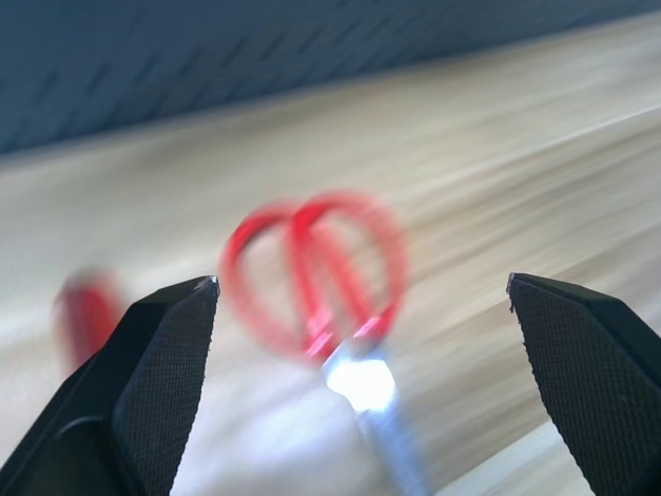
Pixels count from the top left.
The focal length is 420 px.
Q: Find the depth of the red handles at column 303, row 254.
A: 219mm
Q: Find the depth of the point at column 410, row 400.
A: 184mm
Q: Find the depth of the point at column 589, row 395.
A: 73mm
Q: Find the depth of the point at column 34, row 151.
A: 243mm
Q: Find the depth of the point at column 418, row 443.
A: 177mm
